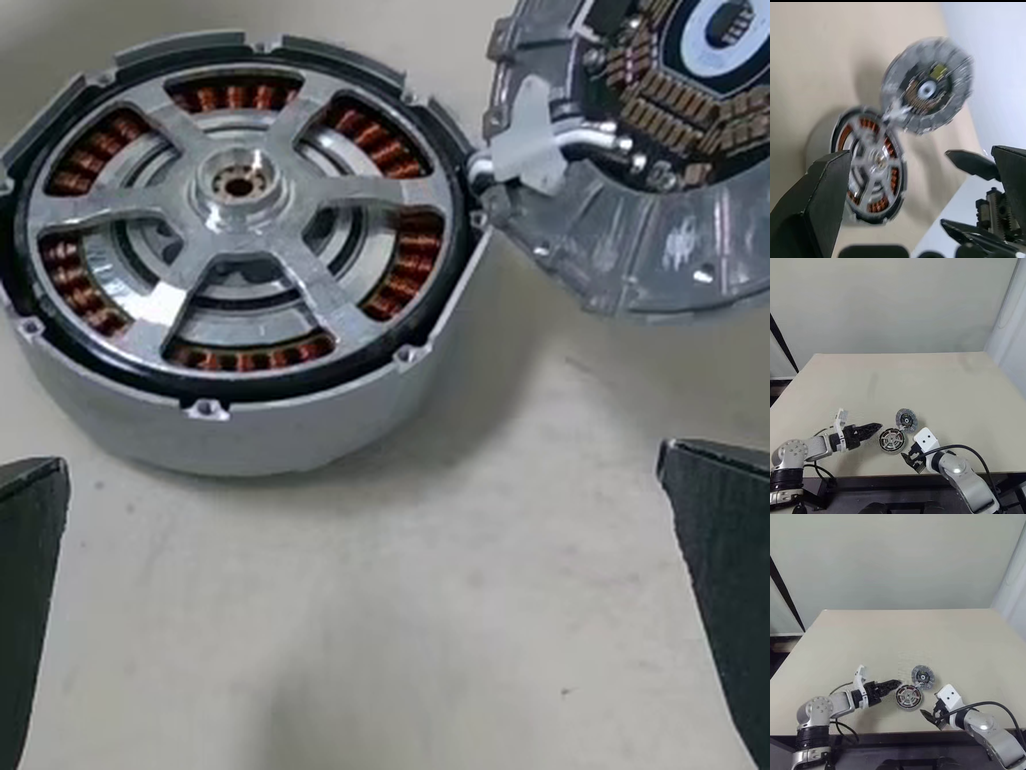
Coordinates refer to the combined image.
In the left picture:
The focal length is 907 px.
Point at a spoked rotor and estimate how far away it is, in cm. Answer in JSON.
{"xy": [230, 229], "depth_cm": 16.5}
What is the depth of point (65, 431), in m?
0.173
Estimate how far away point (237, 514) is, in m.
0.164
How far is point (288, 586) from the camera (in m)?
0.157
